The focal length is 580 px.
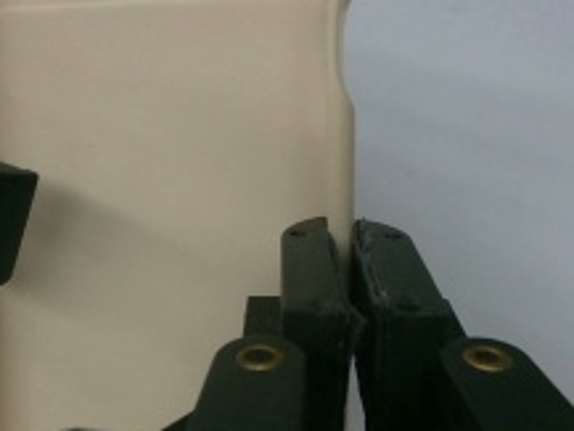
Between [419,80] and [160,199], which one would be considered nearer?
[160,199]

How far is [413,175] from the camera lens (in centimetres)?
21.4

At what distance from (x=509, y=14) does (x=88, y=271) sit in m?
0.224

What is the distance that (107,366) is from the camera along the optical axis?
9.9 centimetres

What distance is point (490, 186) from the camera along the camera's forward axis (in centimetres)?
20.5

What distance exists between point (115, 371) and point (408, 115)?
0.551 ft

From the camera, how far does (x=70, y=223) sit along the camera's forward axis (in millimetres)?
98

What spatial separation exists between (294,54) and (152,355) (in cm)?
5.5

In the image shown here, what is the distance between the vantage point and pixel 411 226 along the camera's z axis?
0.664 feet

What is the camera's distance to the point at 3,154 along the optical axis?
0.100m

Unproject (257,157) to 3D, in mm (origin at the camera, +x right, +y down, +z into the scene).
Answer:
(-5, -9, 93)

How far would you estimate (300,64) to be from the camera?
9.1cm

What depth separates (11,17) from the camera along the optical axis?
3.82 inches

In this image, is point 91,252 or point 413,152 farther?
point 413,152

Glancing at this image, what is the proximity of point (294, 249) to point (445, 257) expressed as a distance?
0.125m

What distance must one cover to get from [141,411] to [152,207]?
1.41 inches

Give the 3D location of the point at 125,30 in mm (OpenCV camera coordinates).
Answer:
(-26, -30, 95)

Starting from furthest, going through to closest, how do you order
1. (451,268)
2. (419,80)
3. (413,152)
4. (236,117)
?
(419,80)
(413,152)
(451,268)
(236,117)

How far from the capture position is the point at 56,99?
0.097 meters

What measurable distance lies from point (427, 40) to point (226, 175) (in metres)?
0.188

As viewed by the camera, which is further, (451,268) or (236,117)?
(451,268)

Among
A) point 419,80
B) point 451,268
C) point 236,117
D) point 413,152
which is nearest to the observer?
point 236,117

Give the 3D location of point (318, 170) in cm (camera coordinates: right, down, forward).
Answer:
(0.5, -0.7, 9.3)
